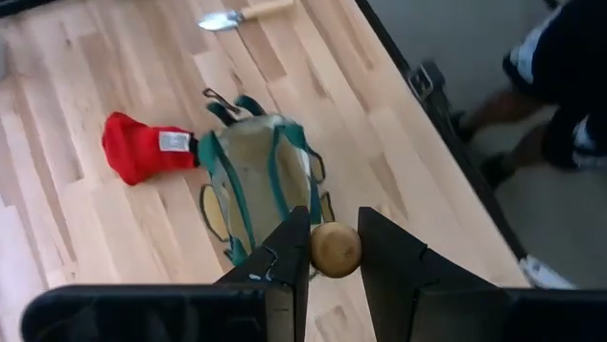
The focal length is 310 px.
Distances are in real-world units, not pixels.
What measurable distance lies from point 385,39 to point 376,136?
0.19 meters

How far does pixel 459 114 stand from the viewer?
1.53 meters

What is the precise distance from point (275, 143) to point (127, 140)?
223mm

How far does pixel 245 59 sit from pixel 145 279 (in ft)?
1.26

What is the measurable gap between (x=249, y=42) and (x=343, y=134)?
0.775ft

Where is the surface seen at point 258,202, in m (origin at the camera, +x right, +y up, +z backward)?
(-0.050, -0.034, -0.343)

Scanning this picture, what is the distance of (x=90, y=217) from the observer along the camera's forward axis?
1.499 feet

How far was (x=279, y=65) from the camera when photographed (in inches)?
21.34

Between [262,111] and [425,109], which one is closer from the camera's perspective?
[262,111]

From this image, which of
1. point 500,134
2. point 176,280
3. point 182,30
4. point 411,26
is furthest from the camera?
point 411,26

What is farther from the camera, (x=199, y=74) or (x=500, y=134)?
(x=500, y=134)

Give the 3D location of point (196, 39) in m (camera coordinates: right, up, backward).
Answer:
(-0.189, 0.231, -0.548)

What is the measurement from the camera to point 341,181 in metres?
0.49

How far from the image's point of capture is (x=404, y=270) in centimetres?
6.6

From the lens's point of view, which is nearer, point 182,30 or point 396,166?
point 396,166

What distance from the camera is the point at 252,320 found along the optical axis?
0.04 meters

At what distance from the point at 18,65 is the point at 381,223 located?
681mm

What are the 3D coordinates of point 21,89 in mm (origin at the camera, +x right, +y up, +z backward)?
(-459, 132, -505)

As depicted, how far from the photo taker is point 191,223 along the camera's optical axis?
0.46 metres

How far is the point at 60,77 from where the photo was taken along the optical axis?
515 mm

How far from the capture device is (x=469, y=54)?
1.63 meters

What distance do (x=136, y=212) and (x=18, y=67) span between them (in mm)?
327

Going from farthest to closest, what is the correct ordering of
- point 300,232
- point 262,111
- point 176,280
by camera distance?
point 176,280, point 262,111, point 300,232
